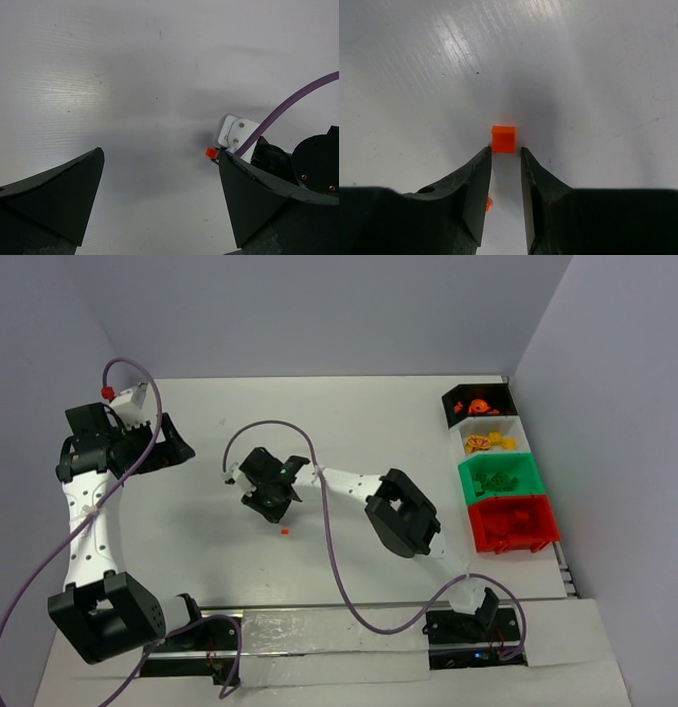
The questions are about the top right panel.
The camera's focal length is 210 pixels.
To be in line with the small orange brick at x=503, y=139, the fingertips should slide 0.1 cm left.
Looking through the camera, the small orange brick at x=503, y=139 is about 14.2 cm away.
